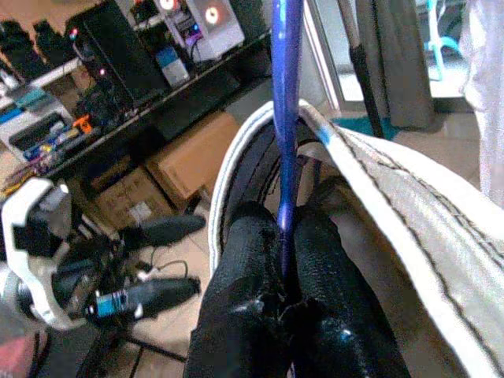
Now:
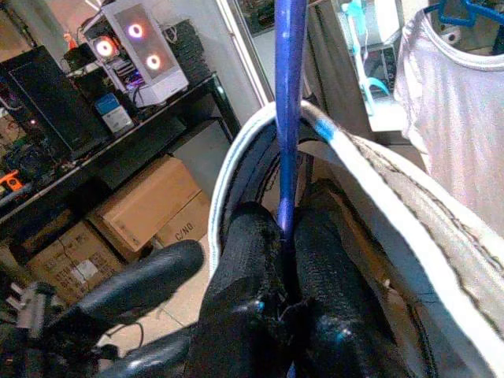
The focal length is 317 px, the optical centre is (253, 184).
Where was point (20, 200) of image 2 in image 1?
[89, 142]
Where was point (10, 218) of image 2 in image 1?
[82, 156]
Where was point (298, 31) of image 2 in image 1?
on the gripper
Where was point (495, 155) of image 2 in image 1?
out of view
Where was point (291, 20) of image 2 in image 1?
on the gripper
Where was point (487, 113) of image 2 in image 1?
out of view
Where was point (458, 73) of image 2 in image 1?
out of view
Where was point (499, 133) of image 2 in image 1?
out of view
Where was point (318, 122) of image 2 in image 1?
on the gripper
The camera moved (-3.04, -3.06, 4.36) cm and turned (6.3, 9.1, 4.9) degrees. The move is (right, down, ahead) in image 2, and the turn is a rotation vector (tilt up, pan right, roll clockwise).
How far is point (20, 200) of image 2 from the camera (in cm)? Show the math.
Same point in image 1: (89, 142)
Lens distortion: small
Corrected for the turn = (89, 142) rotated by (-6.3, -9.1, -4.9) degrees = (18, 192)
Parallax in y = 192 − 200 = -8 px, too small to triangulate
Depth ≈ 111.9 cm
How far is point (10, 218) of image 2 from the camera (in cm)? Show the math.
Same point in image 1: (82, 156)
Lens distortion: small
Corrected for the turn = (82, 156) rotated by (-6.3, -9.1, -4.9) degrees = (10, 208)
Parallax in y = 208 − 218 = -10 px
Pixels from centre = 208 − 184 = 24 px
Depth = (focal length × move down − pixels from centre × move ahead) ÷ parallax = (317 × (-3.06) − 24 × 4.36) ÷ (-10) = (-970.02 − 104.64) ÷ (-10) = -1074.66 ÷ (-10) = 107.5 cm
